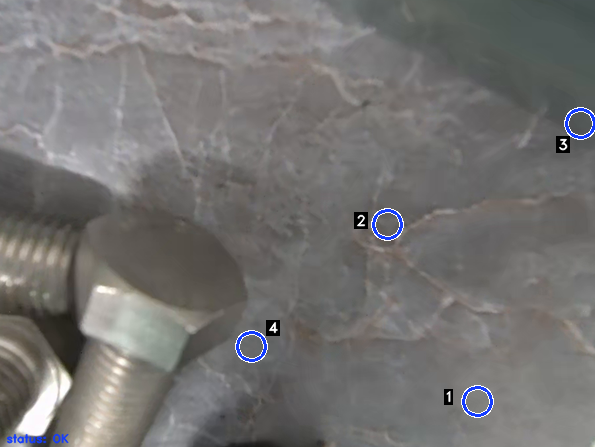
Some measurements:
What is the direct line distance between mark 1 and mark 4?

Around 1.8 inches, point to point.

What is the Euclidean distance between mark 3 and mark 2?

Approximately 1.3 inches.

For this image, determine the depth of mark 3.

Looks like 3.0 inches.

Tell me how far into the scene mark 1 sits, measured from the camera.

That's 3.6 inches.

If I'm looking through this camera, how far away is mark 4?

About 3.4 inches from the camera.

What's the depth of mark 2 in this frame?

3.2 inches, roughly.

